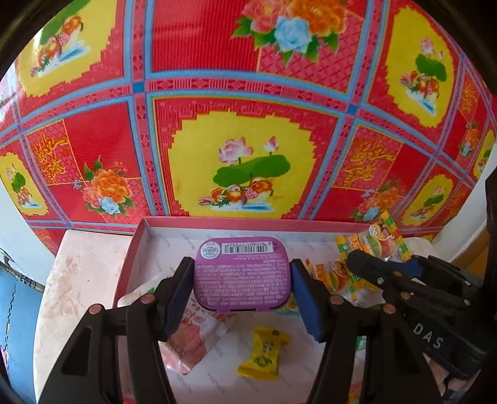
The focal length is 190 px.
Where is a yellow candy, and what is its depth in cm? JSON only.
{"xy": [264, 353], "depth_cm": 11.3}
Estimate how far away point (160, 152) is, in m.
0.13
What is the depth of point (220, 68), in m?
0.09
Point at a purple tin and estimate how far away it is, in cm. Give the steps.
Position in the image: (241, 273)
Endpoints: (193, 276), (291, 272)
Apparent span = sqrt((291 - 193)^2 + (276 - 272)^2) = 98 px
True span: about 5.7 cm
Depth = focal length * true span / apparent span = 190 * 5.7 / 98 = 11.1 cm
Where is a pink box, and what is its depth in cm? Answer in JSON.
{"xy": [137, 236], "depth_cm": 16.0}
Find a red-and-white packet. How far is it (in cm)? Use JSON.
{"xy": [193, 336], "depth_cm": 10.3}
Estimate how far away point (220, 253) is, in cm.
11.3
